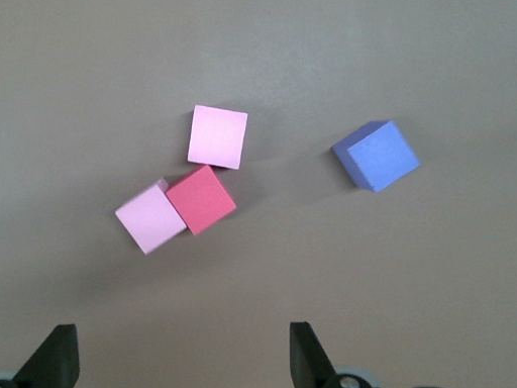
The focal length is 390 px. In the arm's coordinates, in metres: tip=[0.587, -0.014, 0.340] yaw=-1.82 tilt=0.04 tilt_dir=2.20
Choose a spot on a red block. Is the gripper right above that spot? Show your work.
Red block: pixel (200, 197)
Spot straight below the gripper: (204, 204)
Gap right in the picture ~ -0.004 m
Gap up in the picture ~ 0.008 m
Picture right, in the arm's axes = (cos(yaw), sin(yaw)) = (cos(-1.82), sin(-1.82)) = (-0.247, -0.969)
Picture up, in the arm's axes = (-sin(yaw), cos(yaw)) = (0.969, -0.247)
Move = gap right * picture right + gap up * picture up = -0.004 * (-0.247, -0.969) + 0.008 * (0.969, -0.247) = (0.009, 0.002) m
Goal = tip + move = (0.587, -0.014) + (0.009, 0.002) = (0.596, -0.012) m
Length of the move = sqrt(0.009**2 + 0.002**2) = 0.009 m
Lined up (within 0.02 m)? 0.009 < 0.02, so yes
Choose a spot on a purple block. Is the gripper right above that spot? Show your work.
Purple block: pixel (375, 154)
Spot straight below the gripper: (204, 204)
Gap right in the picture ~ 0.190 m
Gap up in the picture ~ 0.055 m
Picture right, in the arm's axes = (cos(yaw), sin(yaw)) = (cos(-1.82), sin(-1.82)) = (-0.247, -0.969)
Picture up, in the arm's axes = (-sin(yaw), cos(yaw)) = (0.969, -0.247)
Move = gap right * picture right + gap up * picture up = 0.190 * (-0.247, -0.969) + 0.055 * (0.969, -0.247) = (0.006, -0.198) m
Goal = tip + move = (0.587, -0.014) + (0.006, -0.198) = (0.593, -0.212) m
Length of the move = sqrt(0.006**2 + (-0.198)**2) = 0.198 m
Lined up (within 0.02 m)? 0.198 >= 0.02, so no
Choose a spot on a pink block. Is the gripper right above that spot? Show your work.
Pink block: pixel (218, 128)
Spot straight below the gripper: (204, 204)
Gap right in the picture ~ 0.017 m
Gap up in the picture ~ 0.085 m
Picture right, in the arm's axes = (cos(yaw), sin(yaw)) = (cos(-1.82), sin(-1.82)) = (-0.247, -0.969)
Picture up, in the arm's axes = (-sin(yaw), cos(yaw)) = (0.969, -0.247)
Move = gap right * picture right + gap up * picture up = 0.017 * (-0.247, -0.969) + 0.085 * (0.969, -0.247) = (0.078, -0.037) m
Goal = tip + move = (0.587, -0.014) + (0.078, -0.037) = (0.665, -0.051) m
Length of the move = sqrt(0.078**2 + (-0.037)**2) = 0.086 m
Lined up (within 0.02 m)? 0.086 >= 0.02, so no
